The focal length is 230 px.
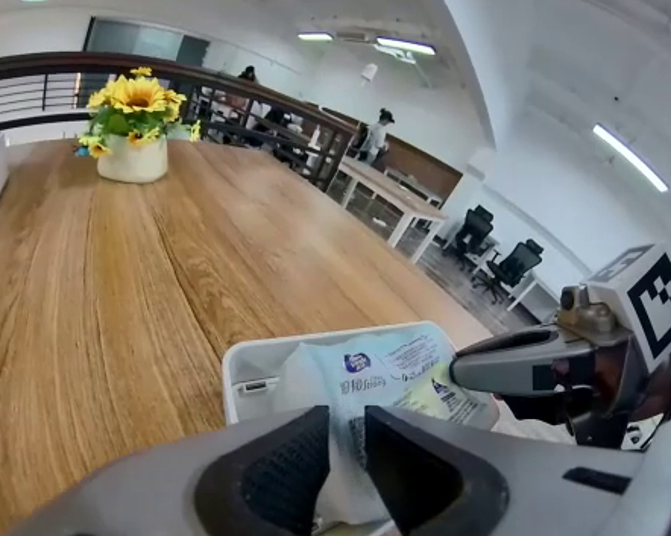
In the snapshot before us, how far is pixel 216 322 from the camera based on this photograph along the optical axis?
19.7cm

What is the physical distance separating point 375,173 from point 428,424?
85.90 inches

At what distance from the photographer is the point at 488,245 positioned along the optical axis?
3572 mm

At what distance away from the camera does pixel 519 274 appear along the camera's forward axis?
2.983m

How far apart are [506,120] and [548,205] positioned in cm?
159.8

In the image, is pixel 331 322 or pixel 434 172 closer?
pixel 331 322

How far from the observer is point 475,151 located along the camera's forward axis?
146.10 inches

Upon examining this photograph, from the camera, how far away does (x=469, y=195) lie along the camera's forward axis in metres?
3.940

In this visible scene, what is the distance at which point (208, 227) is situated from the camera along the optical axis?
309 mm

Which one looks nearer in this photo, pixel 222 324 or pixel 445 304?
pixel 222 324

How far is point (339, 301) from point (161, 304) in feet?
0.668

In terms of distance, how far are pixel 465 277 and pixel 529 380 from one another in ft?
12.810

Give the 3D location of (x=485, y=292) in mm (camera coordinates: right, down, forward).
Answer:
(2452, 356, 3316)

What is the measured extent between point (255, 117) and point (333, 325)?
9.504 feet

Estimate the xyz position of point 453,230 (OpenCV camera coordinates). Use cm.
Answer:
(232.6, -79.6, 424.1)

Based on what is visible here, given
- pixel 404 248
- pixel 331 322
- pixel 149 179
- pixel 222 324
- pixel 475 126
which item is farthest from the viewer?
pixel 475 126

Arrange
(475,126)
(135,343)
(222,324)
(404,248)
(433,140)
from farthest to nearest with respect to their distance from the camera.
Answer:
(433,140) > (475,126) > (404,248) > (222,324) > (135,343)

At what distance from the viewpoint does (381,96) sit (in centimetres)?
458.1

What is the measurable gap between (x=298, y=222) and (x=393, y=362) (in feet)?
1.138

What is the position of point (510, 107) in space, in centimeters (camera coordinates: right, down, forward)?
(263.4, -257.9, 264.2)

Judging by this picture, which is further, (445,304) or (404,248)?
(404,248)

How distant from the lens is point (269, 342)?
0.138m

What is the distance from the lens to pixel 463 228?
3515 millimetres
